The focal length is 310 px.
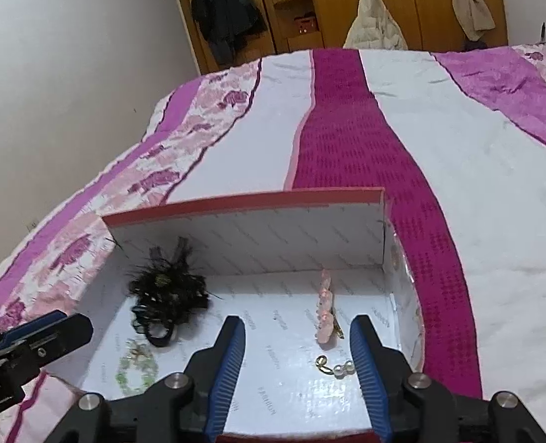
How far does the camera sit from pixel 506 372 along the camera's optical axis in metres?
0.14

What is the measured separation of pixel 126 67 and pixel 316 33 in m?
1.56

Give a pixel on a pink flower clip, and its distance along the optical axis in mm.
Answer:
[326, 314], 213 mm

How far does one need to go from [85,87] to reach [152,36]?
3.215 ft

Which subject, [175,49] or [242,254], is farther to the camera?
[175,49]

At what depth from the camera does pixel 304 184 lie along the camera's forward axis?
413 mm

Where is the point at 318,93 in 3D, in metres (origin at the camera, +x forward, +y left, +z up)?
(0.897, -0.138, 0.404)

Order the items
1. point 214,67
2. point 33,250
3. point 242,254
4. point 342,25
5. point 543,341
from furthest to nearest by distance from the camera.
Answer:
point 214,67 > point 342,25 > point 33,250 > point 242,254 > point 543,341

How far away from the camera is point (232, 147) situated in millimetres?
630

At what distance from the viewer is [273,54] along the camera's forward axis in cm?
272.8

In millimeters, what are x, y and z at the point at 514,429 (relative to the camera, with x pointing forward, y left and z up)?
(43, -58, -50)

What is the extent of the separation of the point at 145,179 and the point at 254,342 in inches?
19.05

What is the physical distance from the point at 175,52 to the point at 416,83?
2609 mm

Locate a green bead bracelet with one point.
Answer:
[138,369]

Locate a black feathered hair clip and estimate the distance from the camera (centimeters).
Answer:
[168,292], 24.5 centimeters

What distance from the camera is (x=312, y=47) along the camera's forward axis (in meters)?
2.31

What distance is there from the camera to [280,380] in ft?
0.62

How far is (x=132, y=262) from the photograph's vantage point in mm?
316

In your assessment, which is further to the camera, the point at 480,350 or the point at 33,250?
the point at 33,250

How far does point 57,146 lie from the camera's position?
1.49 meters
